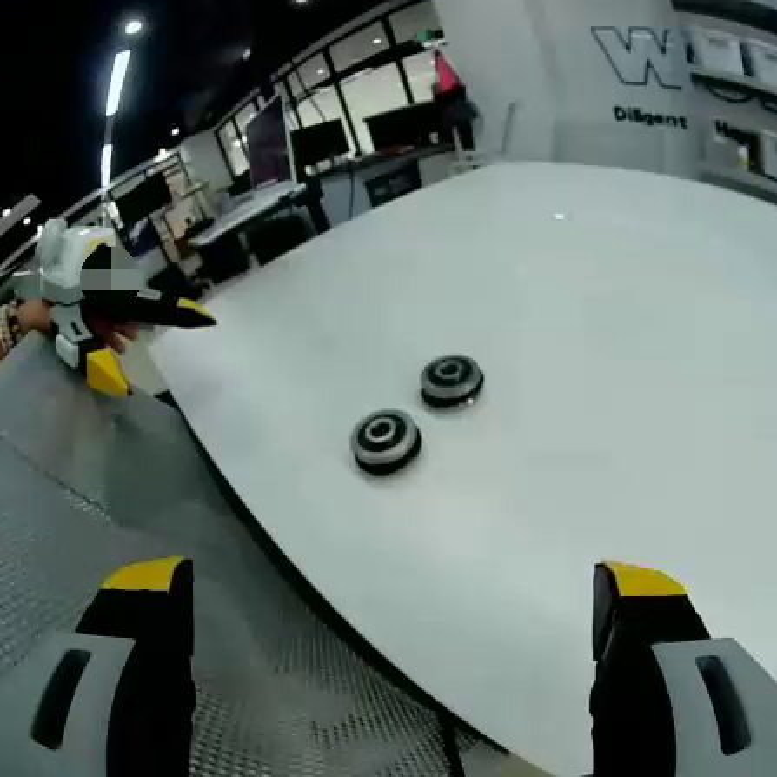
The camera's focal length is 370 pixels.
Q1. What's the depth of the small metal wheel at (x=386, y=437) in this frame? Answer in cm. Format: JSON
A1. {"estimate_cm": 21.9}

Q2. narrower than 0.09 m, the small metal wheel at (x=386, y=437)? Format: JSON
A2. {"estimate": true}

